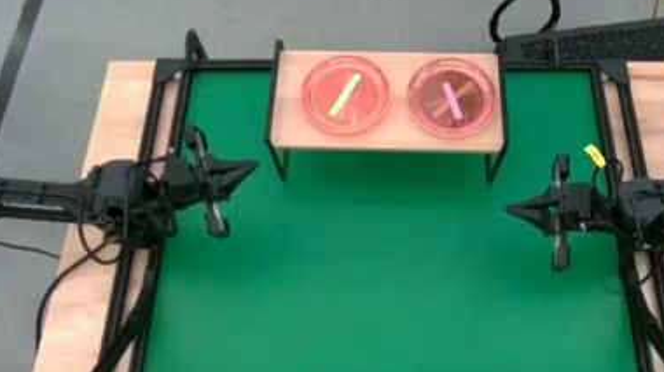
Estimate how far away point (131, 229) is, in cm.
90.8
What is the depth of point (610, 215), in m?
0.834
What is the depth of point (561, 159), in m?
0.873
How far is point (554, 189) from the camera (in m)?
0.866
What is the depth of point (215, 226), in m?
0.822
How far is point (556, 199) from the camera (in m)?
0.860
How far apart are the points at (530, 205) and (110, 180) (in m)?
0.619
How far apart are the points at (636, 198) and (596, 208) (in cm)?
8.2
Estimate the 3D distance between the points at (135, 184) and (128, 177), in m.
0.017
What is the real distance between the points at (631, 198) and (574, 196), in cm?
7.6
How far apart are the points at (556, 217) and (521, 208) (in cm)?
5.4
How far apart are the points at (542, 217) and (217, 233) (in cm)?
49.1
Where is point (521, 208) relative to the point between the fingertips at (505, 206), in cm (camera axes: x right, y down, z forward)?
2.2, 0.1, -1.4
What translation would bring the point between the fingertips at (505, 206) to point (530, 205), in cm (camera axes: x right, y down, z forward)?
3.5, -0.4, -1.5
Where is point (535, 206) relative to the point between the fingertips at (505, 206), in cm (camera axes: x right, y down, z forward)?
4.6, -0.1, -0.6
